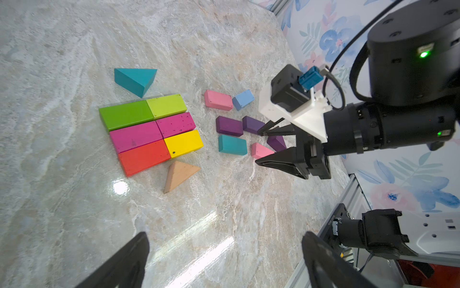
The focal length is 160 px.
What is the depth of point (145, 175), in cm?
22.7
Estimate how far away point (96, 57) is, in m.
0.237
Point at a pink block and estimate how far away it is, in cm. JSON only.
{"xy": [130, 137], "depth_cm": 21.6}
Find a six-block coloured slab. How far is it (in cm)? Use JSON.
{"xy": [173, 125], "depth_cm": 25.6}
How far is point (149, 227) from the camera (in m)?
0.212
